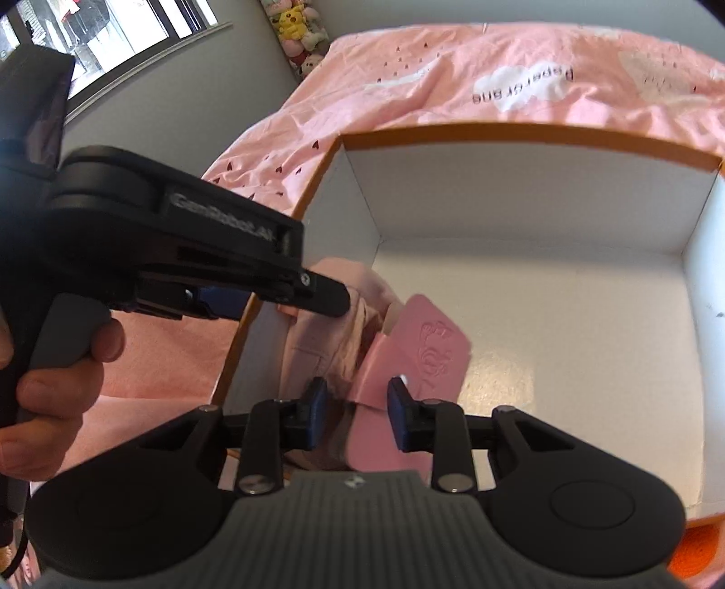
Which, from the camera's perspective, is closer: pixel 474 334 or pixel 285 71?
pixel 474 334

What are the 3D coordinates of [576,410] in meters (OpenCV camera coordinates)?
(0.149, 0.070, 0.185)

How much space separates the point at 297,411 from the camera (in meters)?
0.10

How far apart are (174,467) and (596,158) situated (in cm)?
26.2

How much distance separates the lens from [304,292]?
14.9 centimetres

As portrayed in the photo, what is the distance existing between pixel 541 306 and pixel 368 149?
172mm

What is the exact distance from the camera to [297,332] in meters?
0.19

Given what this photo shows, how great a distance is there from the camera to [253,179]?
0.48 m

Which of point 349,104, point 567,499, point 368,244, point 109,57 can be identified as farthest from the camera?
point 109,57

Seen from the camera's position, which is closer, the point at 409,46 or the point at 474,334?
the point at 474,334

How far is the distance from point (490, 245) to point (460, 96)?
33.2cm

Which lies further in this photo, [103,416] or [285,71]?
[285,71]

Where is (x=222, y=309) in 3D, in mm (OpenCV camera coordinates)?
(-68, 3, 173)

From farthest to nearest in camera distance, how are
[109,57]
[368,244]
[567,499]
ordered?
1. [109,57]
2. [368,244]
3. [567,499]

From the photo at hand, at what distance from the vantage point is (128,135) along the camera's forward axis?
3.664 ft

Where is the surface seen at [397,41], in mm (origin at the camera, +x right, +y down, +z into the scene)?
(121, -700, 716)

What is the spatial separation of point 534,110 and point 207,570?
52.2 cm

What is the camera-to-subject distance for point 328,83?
0.73 meters

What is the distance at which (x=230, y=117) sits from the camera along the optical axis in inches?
58.83

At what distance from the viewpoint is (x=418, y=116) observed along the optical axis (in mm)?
451

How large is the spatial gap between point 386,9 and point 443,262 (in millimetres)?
1897

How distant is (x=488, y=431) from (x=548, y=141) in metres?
0.19

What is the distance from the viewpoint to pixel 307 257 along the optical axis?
205 millimetres
